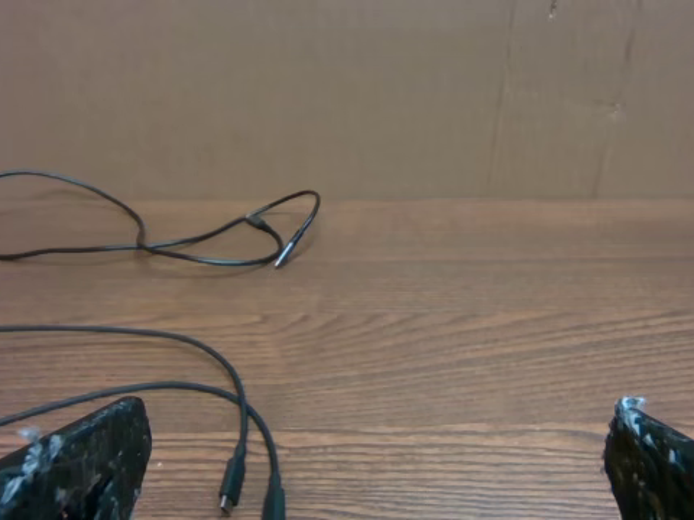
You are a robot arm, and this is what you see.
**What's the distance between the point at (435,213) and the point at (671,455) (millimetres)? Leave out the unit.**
516

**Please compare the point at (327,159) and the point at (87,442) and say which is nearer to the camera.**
point at (87,442)

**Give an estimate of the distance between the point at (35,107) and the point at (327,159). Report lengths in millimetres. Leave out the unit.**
352

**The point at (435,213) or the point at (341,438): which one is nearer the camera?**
point at (341,438)

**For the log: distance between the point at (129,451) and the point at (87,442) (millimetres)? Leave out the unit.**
14

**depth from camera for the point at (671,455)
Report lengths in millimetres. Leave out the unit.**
71

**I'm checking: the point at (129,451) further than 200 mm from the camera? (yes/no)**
no

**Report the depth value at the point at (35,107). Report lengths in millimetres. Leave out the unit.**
588

